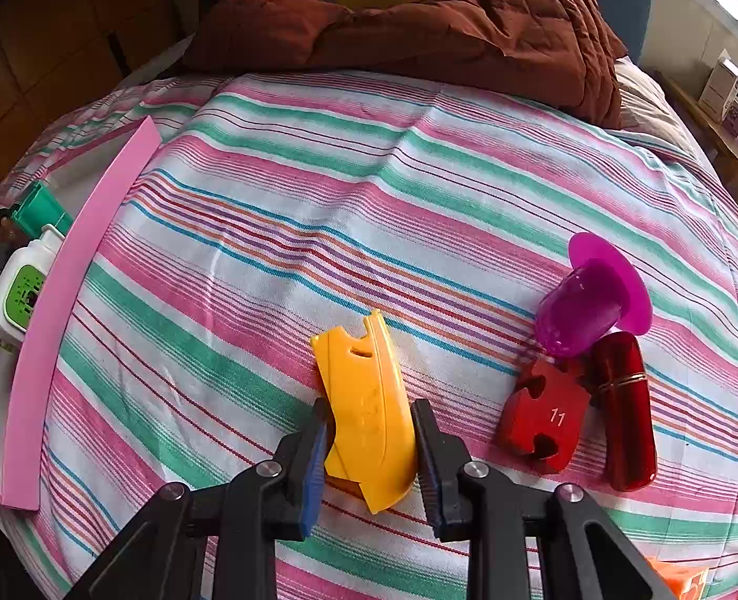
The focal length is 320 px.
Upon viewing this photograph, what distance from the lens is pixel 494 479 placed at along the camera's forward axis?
7.0cm

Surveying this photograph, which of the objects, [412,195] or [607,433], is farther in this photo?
[412,195]

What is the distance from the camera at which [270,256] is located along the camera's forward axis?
0.157 metres

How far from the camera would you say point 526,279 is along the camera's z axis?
15.0 centimetres

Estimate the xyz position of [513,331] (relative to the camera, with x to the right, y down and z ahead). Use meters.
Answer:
(0.067, 0.014, 0.138)

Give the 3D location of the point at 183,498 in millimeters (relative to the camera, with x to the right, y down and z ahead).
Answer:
(-47, 49, 60)

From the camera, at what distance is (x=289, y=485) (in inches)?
2.79

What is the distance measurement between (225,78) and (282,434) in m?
0.381

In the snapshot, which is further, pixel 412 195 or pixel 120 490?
pixel 412 195

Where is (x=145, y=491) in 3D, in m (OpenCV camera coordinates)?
(-0.100, 0.083, 0.098)

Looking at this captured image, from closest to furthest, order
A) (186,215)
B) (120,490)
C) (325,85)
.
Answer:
(120,490) < (186,215) < (325,85)

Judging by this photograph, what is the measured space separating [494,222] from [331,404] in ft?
0.429

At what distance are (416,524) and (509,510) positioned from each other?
0.057m

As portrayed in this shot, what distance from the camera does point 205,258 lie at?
156mm

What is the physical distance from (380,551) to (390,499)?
2.7 centimetres

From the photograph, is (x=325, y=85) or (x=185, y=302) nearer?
(x=185, y=302)

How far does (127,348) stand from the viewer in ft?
0.432

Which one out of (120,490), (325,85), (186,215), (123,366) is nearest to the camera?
(120,490)

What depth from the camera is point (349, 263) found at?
0.505 ft

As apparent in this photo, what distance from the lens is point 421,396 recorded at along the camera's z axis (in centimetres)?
12.4

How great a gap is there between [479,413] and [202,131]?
264 mm

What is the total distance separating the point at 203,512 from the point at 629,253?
0.817ft

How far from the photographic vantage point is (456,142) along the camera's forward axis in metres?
0.201
